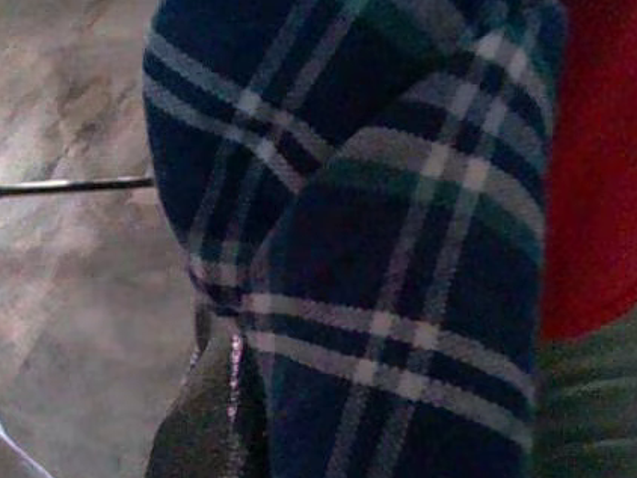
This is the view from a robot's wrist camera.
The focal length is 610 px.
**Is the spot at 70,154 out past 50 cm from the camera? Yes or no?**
yes

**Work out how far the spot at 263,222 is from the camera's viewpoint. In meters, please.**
About 0.07 m.

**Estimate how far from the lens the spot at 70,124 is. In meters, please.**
Looks like 1.06 m.

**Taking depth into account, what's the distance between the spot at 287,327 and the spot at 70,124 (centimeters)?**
I get 111 cm.

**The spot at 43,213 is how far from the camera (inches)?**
37 in or so.

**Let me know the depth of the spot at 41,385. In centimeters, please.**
Approximately 79 cm.

